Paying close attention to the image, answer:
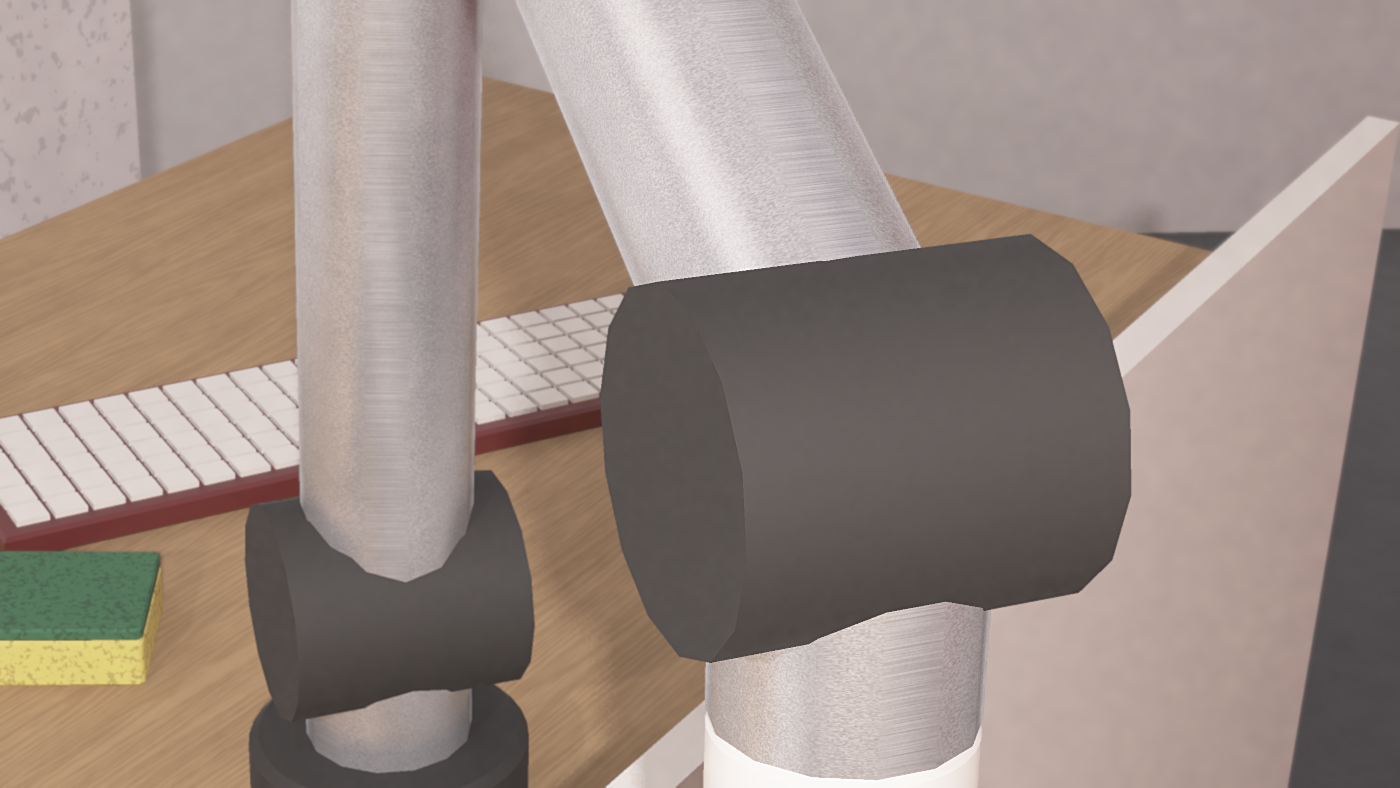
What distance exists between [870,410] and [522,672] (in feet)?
1.613

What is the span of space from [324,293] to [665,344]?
0.377 m

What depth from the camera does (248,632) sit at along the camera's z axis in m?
1.159

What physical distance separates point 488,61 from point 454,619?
3006 mm

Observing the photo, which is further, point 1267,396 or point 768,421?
point 1267,396

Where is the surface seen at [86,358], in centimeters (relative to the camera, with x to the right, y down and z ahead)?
(-34.5, -2.0, 141.6)

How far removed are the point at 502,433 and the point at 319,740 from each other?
34.4cm

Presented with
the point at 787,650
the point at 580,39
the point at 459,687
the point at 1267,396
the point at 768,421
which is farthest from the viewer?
the point at 1267,396

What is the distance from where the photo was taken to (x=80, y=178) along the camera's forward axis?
2063 millimetres

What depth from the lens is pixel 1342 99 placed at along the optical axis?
414.0 centimetres

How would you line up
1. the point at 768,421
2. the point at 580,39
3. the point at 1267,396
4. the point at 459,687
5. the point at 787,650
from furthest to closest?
the point at 1267,396, the point at 459,687, the point at 580,39, the point at 787,650, the point at 768,421

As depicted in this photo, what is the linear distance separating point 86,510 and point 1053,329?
2.530ft

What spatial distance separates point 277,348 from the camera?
4.716 ft

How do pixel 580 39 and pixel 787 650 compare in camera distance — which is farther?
pixel 580 39

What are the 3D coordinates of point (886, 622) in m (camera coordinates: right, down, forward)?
(0.042, 0.051, 0.562)

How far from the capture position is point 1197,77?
4086mm

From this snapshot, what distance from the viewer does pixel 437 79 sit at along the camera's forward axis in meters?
0.871

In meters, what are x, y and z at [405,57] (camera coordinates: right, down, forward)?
(-0.101, -0.115, 0.861)

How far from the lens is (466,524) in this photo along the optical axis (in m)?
0.977

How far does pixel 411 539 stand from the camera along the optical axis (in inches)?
37.62

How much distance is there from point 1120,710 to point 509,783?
1.454 ft

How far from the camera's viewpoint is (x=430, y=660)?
0.975 meters

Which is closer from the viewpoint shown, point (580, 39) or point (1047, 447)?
point (1047, 447)
